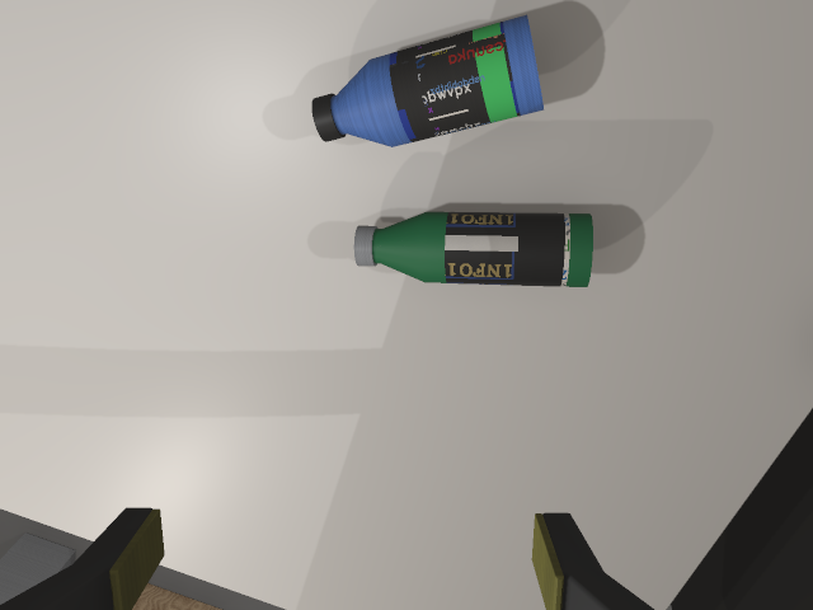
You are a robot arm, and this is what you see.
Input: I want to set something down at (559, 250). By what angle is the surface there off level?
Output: 18 degrees
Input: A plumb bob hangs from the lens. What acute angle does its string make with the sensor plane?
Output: 64 degrees
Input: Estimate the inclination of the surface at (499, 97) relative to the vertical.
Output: 66 degrees
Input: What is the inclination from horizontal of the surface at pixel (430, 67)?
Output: 32 degrees
